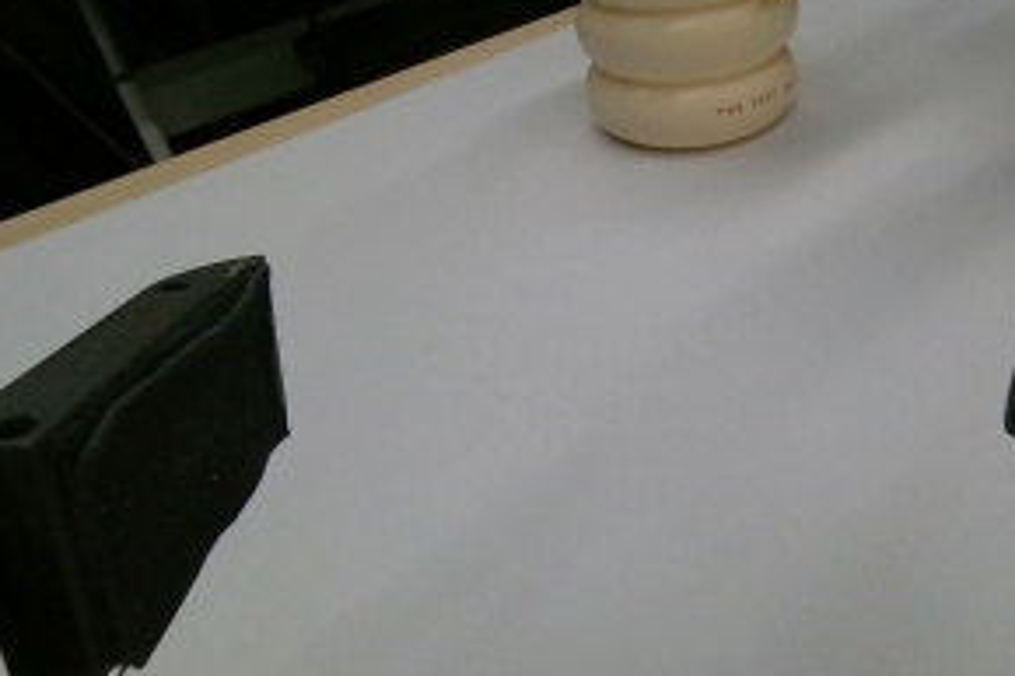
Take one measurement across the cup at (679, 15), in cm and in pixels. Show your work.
True span ~ 9.7 cm
Endpoints: (579, 15), (796, 15)
Span in the image = 796 - 579 = 217 px
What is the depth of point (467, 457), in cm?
22.3
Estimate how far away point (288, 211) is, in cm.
36.5
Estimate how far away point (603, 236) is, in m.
0.31
